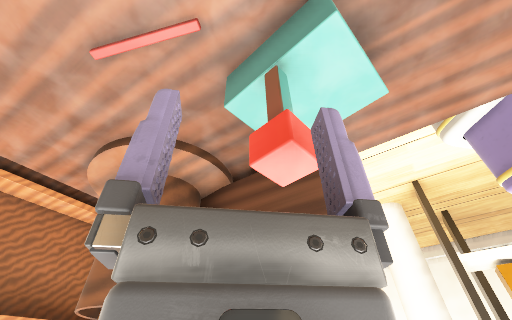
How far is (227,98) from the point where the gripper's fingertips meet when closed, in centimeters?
15.7

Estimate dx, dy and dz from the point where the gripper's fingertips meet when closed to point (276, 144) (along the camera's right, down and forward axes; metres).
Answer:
(0.015, 0.016, 0.024)

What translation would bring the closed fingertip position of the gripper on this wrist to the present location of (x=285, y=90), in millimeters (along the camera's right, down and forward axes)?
(27, -33, 80)

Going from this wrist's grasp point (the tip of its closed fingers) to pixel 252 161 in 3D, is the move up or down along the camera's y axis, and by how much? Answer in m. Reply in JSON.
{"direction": "down", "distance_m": 0.026}

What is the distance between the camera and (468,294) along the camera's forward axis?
4.602 ft

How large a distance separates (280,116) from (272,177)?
42mm

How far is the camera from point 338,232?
72 mm

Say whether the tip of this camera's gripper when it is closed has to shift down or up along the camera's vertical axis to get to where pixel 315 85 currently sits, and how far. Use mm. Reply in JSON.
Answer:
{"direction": "up", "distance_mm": 51}

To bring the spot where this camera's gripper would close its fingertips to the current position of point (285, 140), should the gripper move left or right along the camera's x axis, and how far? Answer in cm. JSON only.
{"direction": "right", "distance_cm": 2.0}

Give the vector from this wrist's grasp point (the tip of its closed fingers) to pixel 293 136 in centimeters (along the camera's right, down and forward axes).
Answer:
(2.5, 1.1, 1.9)

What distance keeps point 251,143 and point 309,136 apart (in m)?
0.040

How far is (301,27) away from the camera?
230 mm

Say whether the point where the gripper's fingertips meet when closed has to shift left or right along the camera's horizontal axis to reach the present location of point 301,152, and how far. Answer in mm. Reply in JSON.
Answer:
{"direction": "right", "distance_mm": 31}

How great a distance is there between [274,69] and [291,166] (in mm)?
104

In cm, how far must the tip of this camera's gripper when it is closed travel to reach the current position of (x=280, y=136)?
3.2

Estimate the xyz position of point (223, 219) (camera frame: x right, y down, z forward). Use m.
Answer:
(-0.009, 0.016, 0.069)

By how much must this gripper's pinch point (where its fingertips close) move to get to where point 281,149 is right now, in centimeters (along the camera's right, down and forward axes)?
(1.8, 1.9, 2.2)

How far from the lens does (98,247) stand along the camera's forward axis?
0.224ft

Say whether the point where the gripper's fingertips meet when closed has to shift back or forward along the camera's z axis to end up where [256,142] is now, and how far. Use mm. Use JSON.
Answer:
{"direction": "forward", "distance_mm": 41}

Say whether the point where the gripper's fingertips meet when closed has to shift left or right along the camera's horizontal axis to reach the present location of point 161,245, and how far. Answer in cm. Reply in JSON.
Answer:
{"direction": "left", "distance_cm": 2.1}
